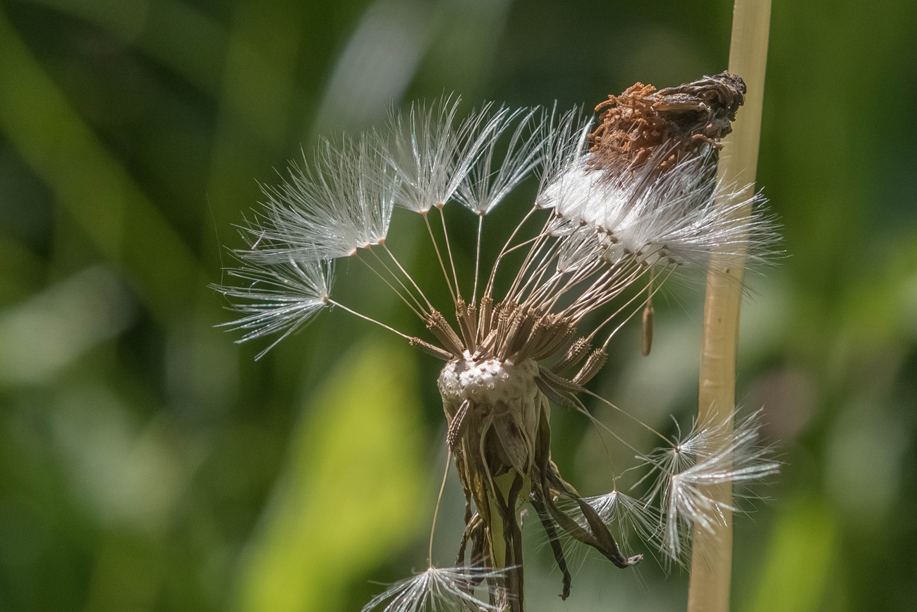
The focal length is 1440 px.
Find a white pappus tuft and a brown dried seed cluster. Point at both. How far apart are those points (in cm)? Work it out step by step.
White pappus tuft: pixel (654, 213), depth ≈ 8.6 cm
Brown dried seed cluster: pixel (665, 121), depth ≈ 8.5 cm
Difference in the image plane ≈ 0.5 cm
Depth difference = 8.6 - 8.5 = 0.1 cm
Straight-line distance = √(difference in the image plane² + depth difference²) = √(0.5² + 0.1²) = 0.5 cm
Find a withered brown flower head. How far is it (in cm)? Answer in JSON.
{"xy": [516, 304], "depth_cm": 8.3}
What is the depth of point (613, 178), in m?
0.089
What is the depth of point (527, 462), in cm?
7.9
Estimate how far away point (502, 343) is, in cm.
8.0
